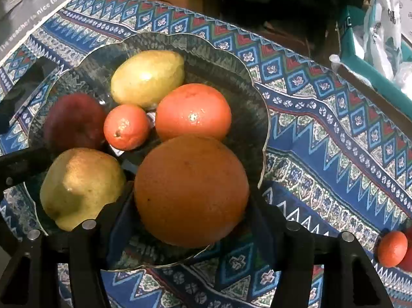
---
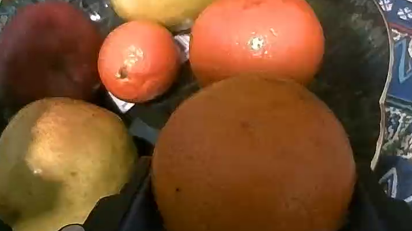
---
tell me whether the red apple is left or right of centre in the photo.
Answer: left
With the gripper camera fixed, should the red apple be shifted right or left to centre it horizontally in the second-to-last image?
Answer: right
